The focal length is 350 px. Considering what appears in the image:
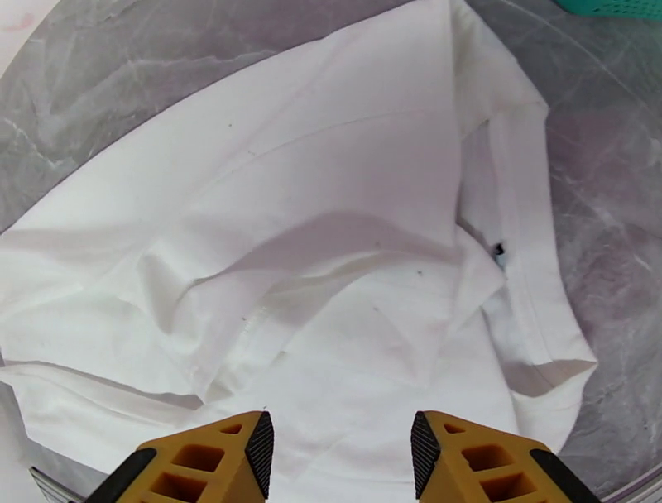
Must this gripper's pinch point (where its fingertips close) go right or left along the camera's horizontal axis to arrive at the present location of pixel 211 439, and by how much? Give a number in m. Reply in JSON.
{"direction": "left", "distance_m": 0.033}

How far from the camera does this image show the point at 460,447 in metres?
0.07

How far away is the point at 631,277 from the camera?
152 mm

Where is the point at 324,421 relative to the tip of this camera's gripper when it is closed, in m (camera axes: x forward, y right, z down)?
(0.107, -0.013, 0.054)

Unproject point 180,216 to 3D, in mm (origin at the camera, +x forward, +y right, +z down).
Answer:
(205, -102, -24)

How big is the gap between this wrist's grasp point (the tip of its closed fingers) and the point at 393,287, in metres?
0.10

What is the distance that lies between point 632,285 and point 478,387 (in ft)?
0.39

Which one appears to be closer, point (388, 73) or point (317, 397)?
point (388, 73)

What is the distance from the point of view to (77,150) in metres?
0.23

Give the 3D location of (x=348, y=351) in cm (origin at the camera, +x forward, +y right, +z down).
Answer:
(19.0, 0.4, 5.4)

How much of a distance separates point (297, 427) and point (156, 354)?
114mm

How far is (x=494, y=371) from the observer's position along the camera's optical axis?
175 millimetres

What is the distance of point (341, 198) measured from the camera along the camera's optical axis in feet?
0.60

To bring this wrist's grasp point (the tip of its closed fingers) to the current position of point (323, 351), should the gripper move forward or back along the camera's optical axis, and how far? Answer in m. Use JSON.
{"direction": "forward", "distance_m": 0.103}

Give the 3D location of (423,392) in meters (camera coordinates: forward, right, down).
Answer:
(0.184, 0.046, 0.079)

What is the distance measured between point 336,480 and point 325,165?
20.3cm

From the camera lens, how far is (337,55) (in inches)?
6.98

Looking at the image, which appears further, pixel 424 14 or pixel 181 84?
pixel 181 84

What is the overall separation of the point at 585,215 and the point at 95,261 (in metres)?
0.34

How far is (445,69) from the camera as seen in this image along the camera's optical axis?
0.17 metres

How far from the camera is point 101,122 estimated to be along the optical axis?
217mm

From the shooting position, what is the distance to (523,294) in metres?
0.17

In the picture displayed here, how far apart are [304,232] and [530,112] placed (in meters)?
0.14

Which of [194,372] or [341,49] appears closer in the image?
[341,49]

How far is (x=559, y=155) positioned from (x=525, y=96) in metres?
0.04
